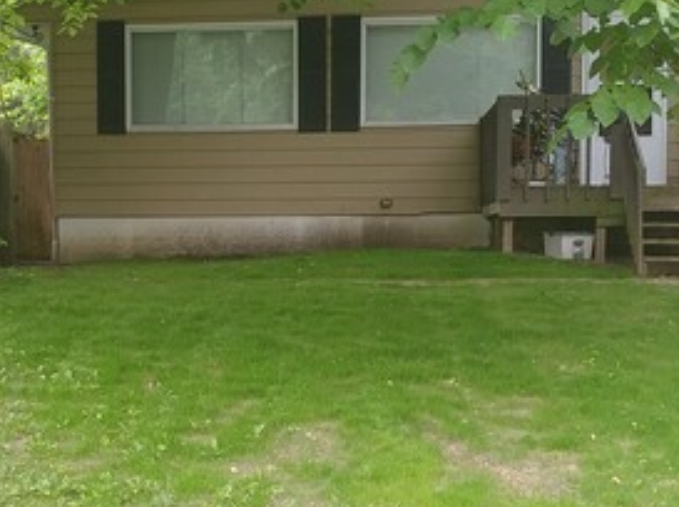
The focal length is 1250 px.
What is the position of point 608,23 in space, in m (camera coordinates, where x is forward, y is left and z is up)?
(5.64, -1.15, 0.98)

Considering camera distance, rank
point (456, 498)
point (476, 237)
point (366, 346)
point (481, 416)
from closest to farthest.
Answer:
1. point (456, 498)
2. point (481, 416)
3. point (366, 346)
4. point (476, 237)

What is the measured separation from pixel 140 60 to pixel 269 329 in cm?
671

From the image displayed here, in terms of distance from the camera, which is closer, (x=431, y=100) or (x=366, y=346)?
(x=366, y=346)

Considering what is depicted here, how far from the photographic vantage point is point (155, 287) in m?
10.6

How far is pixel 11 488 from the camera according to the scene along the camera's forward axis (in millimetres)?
5666

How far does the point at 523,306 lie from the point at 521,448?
3477 mm

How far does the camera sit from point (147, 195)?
14448 millimetres

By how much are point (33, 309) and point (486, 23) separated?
4.81 m

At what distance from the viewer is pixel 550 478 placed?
19.4 feet

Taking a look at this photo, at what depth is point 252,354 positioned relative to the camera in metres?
7.91

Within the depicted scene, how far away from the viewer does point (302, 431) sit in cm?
647

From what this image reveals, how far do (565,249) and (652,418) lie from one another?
6.66 m

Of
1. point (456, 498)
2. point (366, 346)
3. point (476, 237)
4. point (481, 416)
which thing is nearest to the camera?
point (456, 498)

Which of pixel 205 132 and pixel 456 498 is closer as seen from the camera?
pixel 456 498

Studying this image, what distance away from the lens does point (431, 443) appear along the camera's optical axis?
6.31 metres

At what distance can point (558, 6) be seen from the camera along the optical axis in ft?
18.1

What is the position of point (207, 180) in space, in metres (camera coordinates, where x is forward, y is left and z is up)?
(14.42, 1.52, 0.84)

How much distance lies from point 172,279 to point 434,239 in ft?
13.0

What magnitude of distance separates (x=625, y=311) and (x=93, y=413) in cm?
467

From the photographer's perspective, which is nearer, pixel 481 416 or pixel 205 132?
pixel 481 416

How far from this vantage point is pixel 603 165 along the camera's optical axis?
560 inches

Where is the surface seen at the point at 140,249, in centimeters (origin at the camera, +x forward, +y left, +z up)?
(1441, 231, 4)
